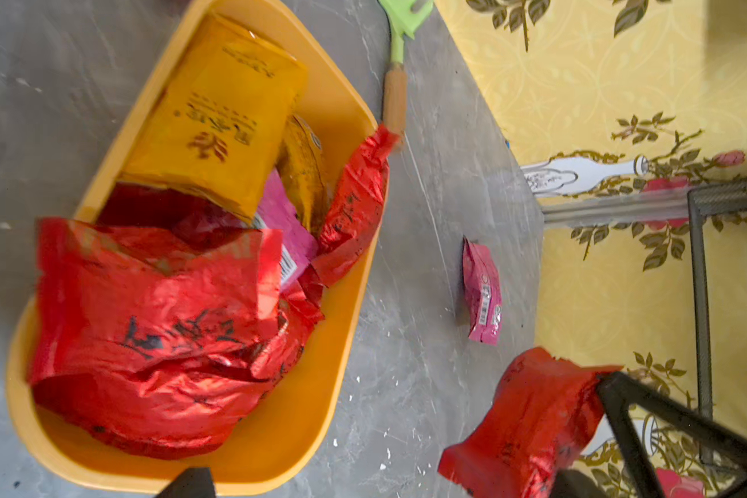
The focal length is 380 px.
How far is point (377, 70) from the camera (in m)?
0.400
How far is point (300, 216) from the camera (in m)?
0.241
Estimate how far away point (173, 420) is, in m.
0.176
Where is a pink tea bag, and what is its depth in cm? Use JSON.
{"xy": [481, 273], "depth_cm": 52.2}
